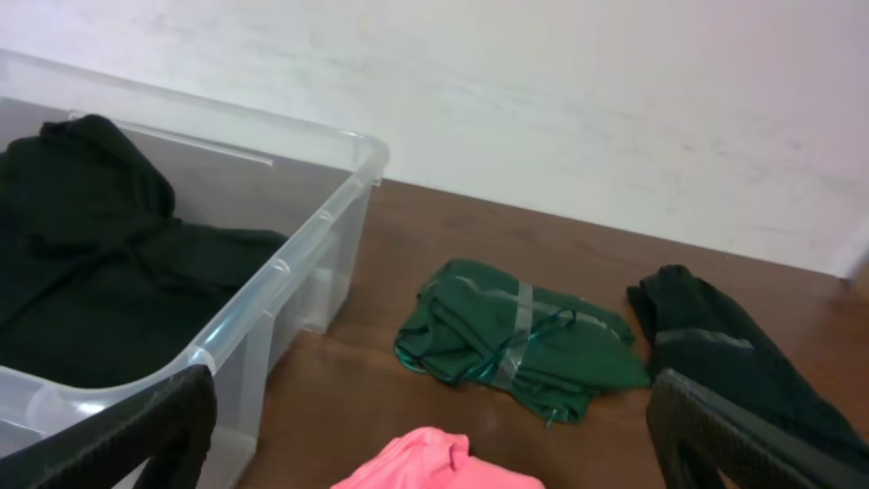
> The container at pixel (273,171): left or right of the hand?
left
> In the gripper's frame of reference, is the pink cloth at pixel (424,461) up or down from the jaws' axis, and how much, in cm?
13cm down
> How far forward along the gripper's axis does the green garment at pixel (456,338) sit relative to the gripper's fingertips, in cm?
~19cm
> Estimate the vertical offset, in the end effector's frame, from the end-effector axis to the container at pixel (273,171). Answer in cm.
3cm down
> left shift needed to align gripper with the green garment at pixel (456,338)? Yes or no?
no
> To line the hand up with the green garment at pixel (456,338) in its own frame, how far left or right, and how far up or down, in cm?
2cm to the right, 12cm down
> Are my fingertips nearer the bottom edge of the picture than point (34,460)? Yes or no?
no
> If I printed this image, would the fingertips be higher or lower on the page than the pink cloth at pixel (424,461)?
higher
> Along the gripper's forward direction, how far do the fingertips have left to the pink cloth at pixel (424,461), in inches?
~4in
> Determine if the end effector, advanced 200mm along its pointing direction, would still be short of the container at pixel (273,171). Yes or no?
yes
